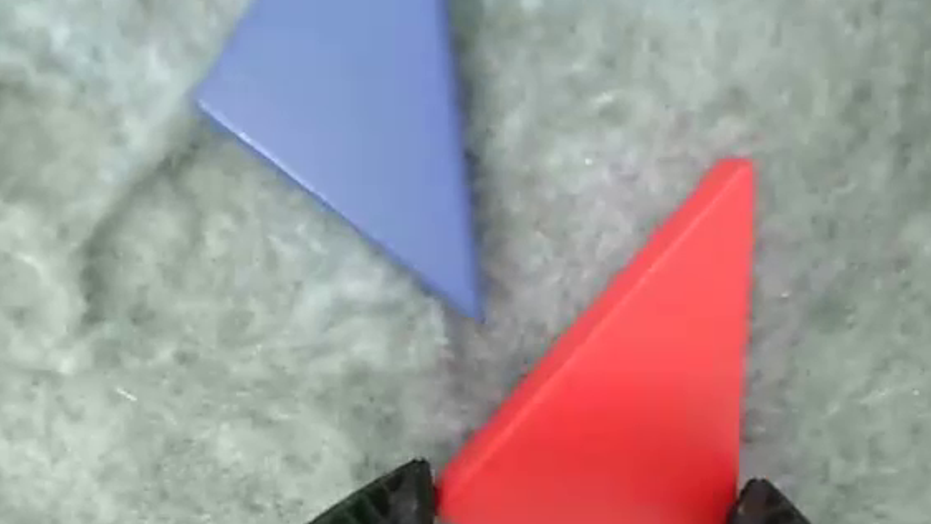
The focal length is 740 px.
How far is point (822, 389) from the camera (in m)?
0.12
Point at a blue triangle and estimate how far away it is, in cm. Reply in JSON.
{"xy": [333, 80], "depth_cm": 9.5}
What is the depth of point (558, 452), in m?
0.11
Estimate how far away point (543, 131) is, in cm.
10.7
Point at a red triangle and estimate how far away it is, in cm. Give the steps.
Position in the image: (594, 485)
Edge pixels: (493, 416), (739, 430)
Span in the image = sqrt((739 - 493)^2 + (430 - 416)^2) = 246 px
Real span: about 3.7 cm
Distance = focal length * real span / span in the image = 740 * 3.7 / 246 = 11.1 cm
